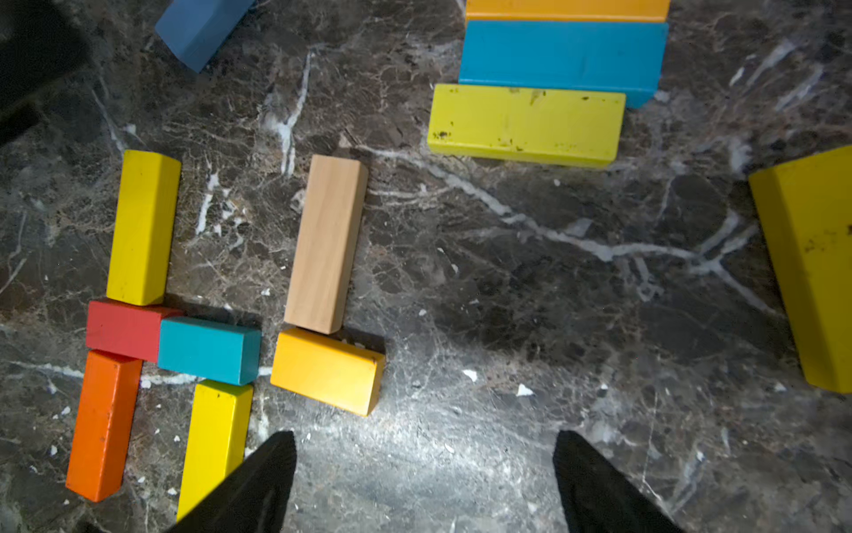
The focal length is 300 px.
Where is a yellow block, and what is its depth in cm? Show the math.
Pixel: (498, 123)
Endpoints: (431, 117), (619, 131)
Apparent size = sqrt((619 - 431)^2 + (131 - 117)^2) = 189 px
True size: about 8.9 cm
Distance from the camera = focal length * true size / apparent size = 300 * 8.9 / 189 = 14.1 cm
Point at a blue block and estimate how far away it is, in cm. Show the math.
Pixel: (581, 56)
Endpoints: (462, 60), (661, 66)
Apparent size = sqrt((661 - 462)^2 + (66 - 60)^2) = 199 px
True size: about 9.0 cm
Distance from the camera = focal length * true size / apparent size = 300 * 9.0 / 199 = 13.6 cm
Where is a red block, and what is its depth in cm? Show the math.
Pixel: (122, 328)
Endpoints: (127, 356), (137, 306)
Apparent size = sqrt((137 - 127)^2 + (356 - 306)^2) = 51 px
True size: about 3.1 cm
Distance from the camera = focal length * true size / apparent size = 300 * 3.1 / 51 = 18.2 cm
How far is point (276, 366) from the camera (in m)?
0.168
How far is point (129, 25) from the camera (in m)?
0.211
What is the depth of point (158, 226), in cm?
19.1
